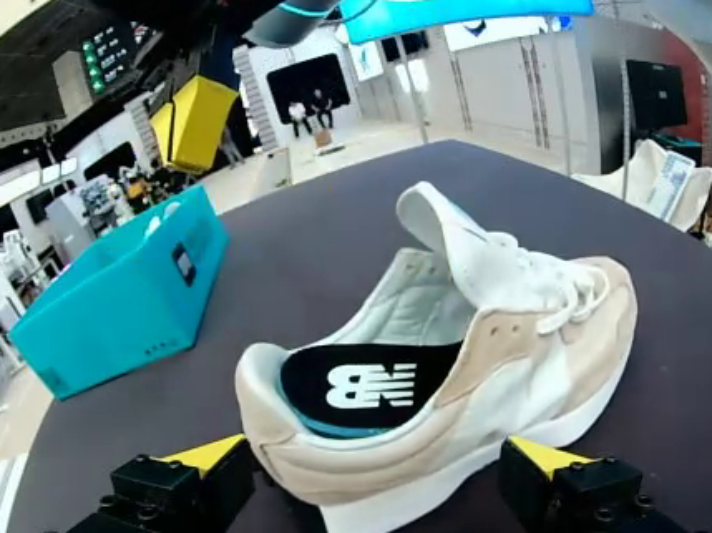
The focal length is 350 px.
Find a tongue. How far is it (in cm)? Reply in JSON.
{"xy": [483, 271], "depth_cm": 13.7}
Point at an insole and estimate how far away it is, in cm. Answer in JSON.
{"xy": [346, 391], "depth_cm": 16.0}
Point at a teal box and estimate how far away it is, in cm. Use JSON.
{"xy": [125, 308], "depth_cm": 33.7}
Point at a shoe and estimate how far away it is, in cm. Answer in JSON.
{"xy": [483, 341], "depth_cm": 13.6}
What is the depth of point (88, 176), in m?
5.209
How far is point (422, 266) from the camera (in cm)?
18.5
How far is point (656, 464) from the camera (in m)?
0.153
